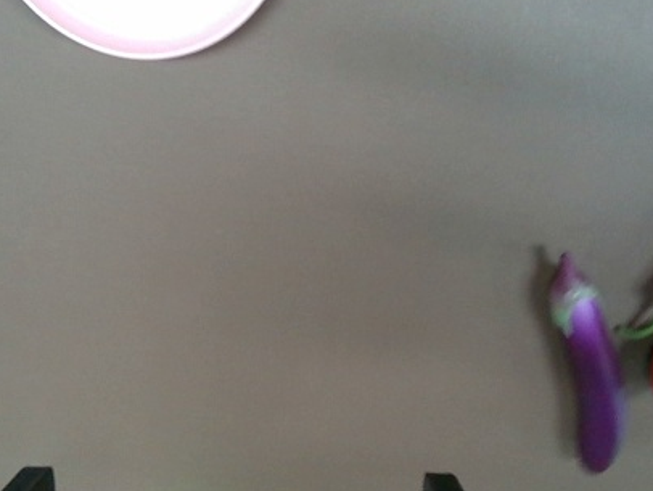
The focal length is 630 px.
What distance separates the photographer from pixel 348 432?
598 mm

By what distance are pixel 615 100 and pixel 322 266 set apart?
0.841 feet

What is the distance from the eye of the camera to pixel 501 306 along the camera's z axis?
0.558 metres

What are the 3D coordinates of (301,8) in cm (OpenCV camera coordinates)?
(-1.8, -16.3, 43.7)

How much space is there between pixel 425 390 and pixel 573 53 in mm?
310

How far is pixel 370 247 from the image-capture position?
0.519m

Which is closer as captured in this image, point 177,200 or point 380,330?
point 177,200

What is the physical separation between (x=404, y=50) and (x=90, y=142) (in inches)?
9.42

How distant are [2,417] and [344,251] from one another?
35.1 centimetres

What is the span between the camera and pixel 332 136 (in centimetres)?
47.7

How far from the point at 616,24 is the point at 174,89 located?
1.053 feet

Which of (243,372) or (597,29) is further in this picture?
(243,372)

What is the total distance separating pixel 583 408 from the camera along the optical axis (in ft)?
1.923

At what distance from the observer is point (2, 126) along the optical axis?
0.443 meters

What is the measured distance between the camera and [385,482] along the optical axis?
63.0 centimetres

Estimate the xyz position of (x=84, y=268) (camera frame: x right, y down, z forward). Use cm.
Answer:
(-19.8, 1.8, 49.7)

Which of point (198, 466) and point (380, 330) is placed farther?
point (198, 466)

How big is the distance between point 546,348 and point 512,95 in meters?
0.238

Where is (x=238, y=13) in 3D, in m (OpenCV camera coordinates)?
(-0.058, -0.152, 0.412)

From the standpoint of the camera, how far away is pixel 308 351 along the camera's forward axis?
554 mm

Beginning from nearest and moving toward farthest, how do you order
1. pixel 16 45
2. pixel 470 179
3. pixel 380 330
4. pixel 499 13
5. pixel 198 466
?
1. pixel 16 45
2. pixel 499 13
3. pixel 470 179
4. pixel 380 330
5. pixel 198 466

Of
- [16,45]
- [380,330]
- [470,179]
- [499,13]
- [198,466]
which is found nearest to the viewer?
[16,45]

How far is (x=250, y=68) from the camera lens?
0.449 meters
